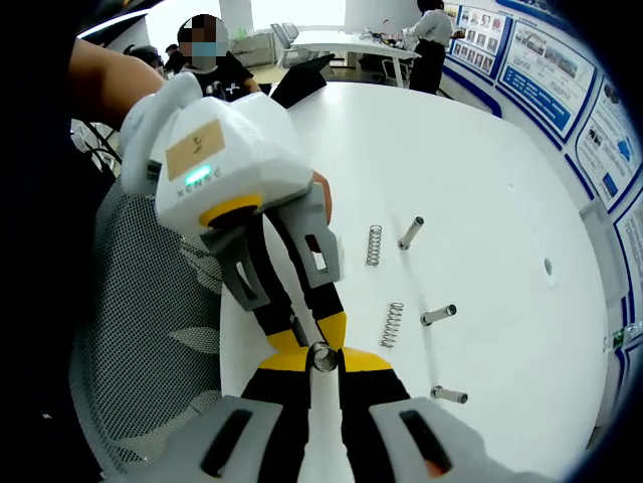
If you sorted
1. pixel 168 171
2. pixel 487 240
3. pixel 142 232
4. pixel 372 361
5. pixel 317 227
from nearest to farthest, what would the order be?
pixel 168 171
pixel 372 361
pixel 317 227
pixel 142 232
pixel 487 240

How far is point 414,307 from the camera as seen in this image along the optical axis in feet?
0.756

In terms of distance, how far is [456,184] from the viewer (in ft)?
1.078

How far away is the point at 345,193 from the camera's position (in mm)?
307

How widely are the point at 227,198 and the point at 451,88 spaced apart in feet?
12.212

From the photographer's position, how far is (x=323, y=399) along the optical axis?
184 millimetres

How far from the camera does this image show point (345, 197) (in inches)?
11.95

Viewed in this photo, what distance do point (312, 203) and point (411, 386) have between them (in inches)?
8.60

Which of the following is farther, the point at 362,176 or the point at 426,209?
the point at 362,176

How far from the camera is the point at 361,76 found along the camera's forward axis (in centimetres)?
192.0

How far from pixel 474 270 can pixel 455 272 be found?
3.9cm

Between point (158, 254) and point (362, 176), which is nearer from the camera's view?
point (158, 254)

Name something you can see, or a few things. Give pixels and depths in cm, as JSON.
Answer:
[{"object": "spring", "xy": [322, 354], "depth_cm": 11.7}]

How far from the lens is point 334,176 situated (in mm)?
324

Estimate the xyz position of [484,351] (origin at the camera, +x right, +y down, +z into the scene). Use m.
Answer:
(0.212, 0.137, 0.198)

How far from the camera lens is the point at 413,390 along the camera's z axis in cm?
18.5

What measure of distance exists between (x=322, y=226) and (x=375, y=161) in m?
0.274

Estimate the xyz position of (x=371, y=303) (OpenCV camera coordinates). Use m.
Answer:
(0.053, 0.062, 0.234)
